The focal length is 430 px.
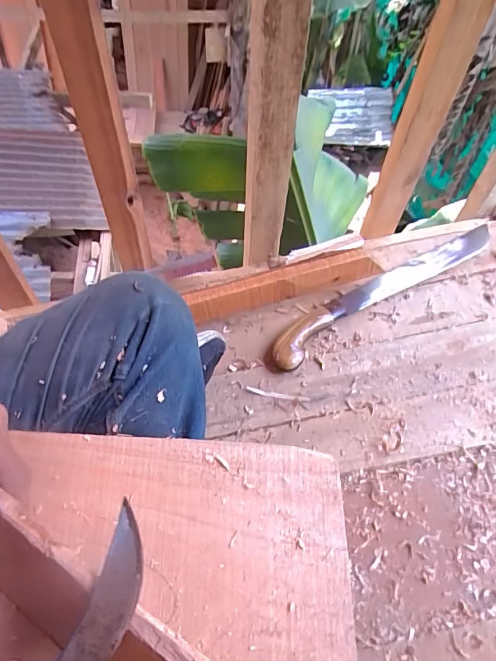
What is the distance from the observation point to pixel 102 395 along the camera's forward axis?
0.372 metres

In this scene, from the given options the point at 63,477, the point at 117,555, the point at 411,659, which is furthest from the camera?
the point at 411,659

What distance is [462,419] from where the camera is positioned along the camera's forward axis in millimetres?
586

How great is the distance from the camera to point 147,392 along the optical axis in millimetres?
383

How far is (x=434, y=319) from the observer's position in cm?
68.1

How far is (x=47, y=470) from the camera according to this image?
0.331 meters

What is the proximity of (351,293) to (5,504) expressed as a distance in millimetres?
567

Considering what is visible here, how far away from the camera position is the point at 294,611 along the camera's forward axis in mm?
318

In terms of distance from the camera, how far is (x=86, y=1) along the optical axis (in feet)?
1.319

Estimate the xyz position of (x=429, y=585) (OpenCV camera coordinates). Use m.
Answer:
(0.204, 0.291, 0.474)

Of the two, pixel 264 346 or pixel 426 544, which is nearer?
pixel 426 544

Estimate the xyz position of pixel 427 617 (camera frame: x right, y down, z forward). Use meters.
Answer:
(0.196, 0.315, 0.453)

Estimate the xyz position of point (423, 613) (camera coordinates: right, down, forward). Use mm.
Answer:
(192, 312, 456)

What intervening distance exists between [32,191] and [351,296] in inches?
71.01

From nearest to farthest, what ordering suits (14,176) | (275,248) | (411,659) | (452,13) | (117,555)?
(117,555), (411,659), (452,13), (275,248), (14,176)

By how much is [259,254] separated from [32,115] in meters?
2.165

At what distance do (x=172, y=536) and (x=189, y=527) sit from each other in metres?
0.015

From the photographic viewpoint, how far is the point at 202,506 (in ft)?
1.116

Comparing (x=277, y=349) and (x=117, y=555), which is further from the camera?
(x=277, y=349)

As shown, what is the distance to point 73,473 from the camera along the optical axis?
335mm

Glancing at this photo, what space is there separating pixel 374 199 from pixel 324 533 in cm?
53.4

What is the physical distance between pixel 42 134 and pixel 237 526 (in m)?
2.402

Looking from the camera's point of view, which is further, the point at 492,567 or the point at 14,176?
the point at 14,176
